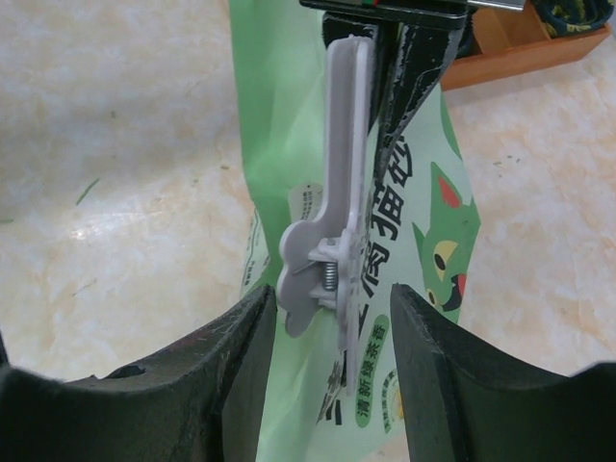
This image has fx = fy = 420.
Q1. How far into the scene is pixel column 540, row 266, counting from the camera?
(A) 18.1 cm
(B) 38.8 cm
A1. B

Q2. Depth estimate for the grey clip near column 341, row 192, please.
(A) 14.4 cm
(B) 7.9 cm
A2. A

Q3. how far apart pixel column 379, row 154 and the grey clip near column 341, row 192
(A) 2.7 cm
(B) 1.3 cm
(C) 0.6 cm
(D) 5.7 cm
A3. D

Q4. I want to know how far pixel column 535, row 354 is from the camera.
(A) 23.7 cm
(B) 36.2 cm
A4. B

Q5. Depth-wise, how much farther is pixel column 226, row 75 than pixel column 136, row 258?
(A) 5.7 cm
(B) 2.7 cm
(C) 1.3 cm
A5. A

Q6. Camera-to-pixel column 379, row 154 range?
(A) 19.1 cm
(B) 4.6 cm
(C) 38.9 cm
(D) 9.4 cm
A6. A

